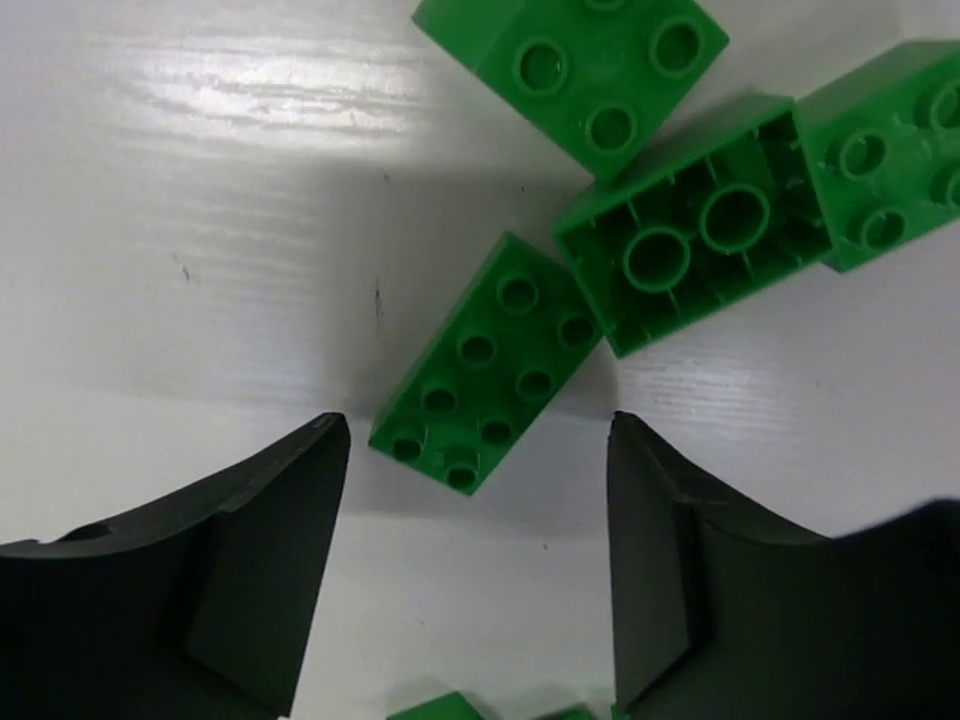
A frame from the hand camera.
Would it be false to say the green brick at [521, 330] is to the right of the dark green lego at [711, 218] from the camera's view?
yes
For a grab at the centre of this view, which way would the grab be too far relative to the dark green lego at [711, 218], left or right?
left
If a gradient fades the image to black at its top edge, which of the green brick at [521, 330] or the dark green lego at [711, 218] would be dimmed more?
the dark green lego
